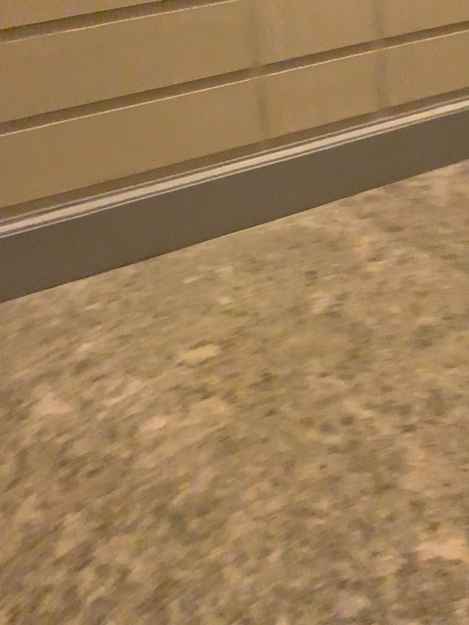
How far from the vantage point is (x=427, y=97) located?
2984mm

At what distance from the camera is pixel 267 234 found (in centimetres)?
270

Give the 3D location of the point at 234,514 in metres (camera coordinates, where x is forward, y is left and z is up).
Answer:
(1.37, 0.00, -0.44)

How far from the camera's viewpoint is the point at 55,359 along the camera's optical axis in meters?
2.05

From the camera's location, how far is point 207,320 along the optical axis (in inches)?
83.6

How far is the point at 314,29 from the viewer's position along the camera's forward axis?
2.65m

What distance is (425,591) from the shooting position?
3.75ft

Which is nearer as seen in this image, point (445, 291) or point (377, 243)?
point (445, 291)

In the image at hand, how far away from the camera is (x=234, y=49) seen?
2.55 meters

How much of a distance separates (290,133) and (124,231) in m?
0.86

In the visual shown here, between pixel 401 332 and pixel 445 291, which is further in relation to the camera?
pixel 445 291

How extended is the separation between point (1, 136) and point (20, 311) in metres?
0.65

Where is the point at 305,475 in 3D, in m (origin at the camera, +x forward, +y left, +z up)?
(1.44, -0.16, -0.37)

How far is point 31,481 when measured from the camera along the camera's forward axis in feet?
5.11

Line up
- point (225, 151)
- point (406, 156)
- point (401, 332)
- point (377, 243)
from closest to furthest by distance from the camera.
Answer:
point (401, 332)
point (377, 243)
point (225, 151)
point (406, 156)

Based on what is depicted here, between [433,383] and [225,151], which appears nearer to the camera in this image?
[433,383]

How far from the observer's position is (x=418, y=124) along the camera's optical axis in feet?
9.82

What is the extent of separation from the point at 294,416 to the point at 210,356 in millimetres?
398

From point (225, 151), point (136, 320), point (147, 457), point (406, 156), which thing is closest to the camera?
point (147, 457)

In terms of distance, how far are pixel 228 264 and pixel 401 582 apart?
1529mm

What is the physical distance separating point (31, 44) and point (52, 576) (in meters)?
1.80

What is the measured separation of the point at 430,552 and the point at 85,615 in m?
0.67

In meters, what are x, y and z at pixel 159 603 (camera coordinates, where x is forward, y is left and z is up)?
(1.20, 0.14, -0.55)
